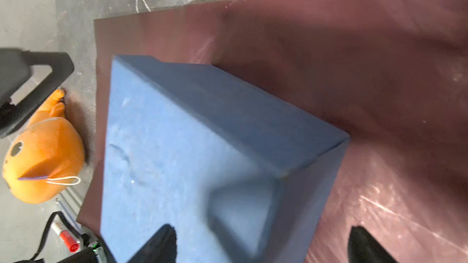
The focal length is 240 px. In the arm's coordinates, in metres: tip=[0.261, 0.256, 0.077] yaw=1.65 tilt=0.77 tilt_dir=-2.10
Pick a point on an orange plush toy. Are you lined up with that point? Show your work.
Orange plush toy: pixel (45, 155)
Where the gripper would land if it went straight down: (261, 236)
Gap right in the picture ≈ -0.412 m
Gap up in the picture ≈ -0.040 m, after correcting for the viewing angle (in raw pixels, the point is above the landing spot)
Picture right, in the arm's axes = (cos(yaw), sin(yaw)) = (cos(1.65), sin(1.65)) = (-0.079, 0.997)
Picture up, in the arm's axes = (-sin(yaw), cos(yaw)) = (-0.997, -0.079)
Move = gap right * picture right + gap up * picture up = -0.412 * (-0.079, 0.997) + (-0.040) * (-0.997, -0.079) = (0.072, -0.408) m
Target = tip + move = (0.261, 0.256) + (0.072, -0.408) = (0.333, -0.152) m
Length of the move = sqrt(0.072^2 + (-0.408)^2) = 0.414 m
Lined up (within 0.02 m)? 0.414 >= 0.02, so no
